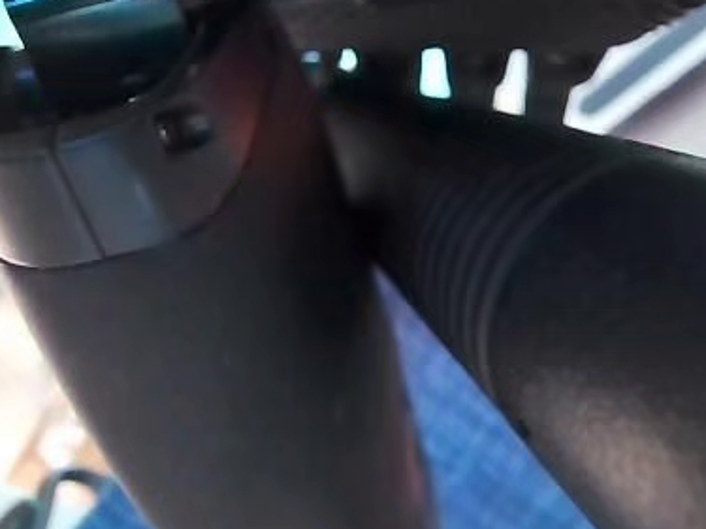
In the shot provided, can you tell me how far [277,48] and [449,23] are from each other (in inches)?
0.83

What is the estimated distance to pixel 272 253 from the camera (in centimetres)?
6.6

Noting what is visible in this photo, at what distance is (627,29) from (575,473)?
5.5 centimetres

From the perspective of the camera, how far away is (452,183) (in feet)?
0.232

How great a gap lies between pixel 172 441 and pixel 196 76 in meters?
0.044

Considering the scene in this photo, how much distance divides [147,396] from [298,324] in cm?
1.9

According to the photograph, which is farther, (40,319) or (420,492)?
(420,492)

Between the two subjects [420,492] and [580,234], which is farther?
[420,492]

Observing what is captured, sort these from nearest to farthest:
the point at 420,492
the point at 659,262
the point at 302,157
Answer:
the point at 659,262, the point at 302,157, the point at 420,492

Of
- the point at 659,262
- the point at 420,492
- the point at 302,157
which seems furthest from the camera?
the point at 420,492

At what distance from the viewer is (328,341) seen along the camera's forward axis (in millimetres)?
75

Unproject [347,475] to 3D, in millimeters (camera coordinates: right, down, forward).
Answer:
(-1, 29, 82)

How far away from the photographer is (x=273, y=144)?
0.210 ft

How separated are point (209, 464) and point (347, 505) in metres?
0.021

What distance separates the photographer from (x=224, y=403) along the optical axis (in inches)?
2.81

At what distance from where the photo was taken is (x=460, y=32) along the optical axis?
7.1 cm

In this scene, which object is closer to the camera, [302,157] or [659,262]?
[659,262]

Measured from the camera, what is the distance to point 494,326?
0.061 meters

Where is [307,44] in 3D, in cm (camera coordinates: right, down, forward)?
(-0.7, -3.3, 8.4)

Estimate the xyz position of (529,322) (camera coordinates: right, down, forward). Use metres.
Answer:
(0.018, 0.006, 0.056)

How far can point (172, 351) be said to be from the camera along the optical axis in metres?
0.067

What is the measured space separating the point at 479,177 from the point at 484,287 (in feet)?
0.048

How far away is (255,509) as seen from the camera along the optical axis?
8.0cm
